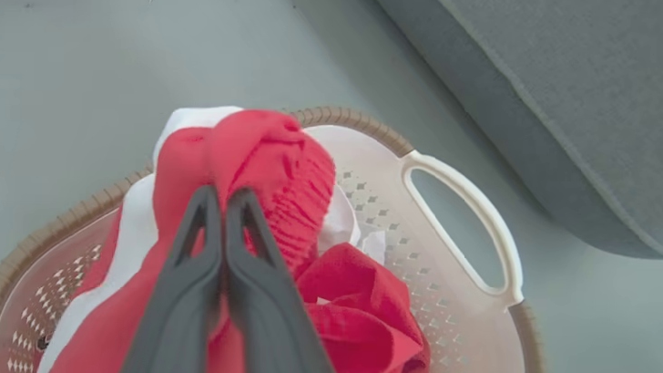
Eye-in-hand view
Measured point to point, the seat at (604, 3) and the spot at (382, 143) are 23.9 centimetres apart.
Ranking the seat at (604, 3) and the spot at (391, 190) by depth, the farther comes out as the seat at (604, 3).
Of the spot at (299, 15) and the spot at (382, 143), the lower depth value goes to the spot at (382, 143).
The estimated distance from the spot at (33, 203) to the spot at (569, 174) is 51.0 centimetres.
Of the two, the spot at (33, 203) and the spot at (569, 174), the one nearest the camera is the spot at (33, 203).
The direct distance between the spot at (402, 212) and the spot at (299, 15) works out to 32.7 centimetres.
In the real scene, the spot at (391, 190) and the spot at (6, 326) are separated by 25.0 centimetres, point to point.
